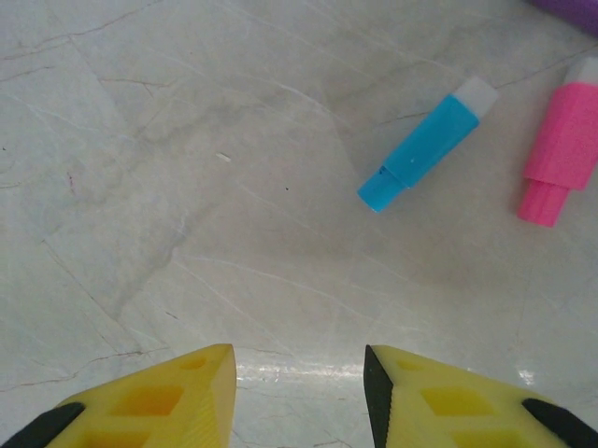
- sideways offset the pink cap at [563, 159] vs gripper
- right: 6.5 centimeters
- What is the projected distance from the fingertips to the pink cap at [563, 159] along the approach direction?
- about 2.0 centimeters
